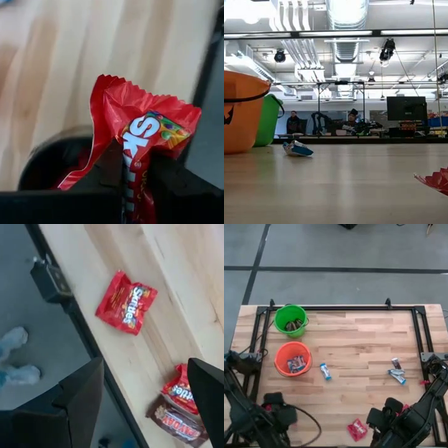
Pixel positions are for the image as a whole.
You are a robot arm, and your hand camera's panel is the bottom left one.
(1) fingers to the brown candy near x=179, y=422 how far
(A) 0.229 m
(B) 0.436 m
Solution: (A) 0.229 m
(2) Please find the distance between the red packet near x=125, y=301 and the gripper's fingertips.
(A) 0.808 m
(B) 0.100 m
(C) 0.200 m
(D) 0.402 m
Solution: (C) 0.200 m
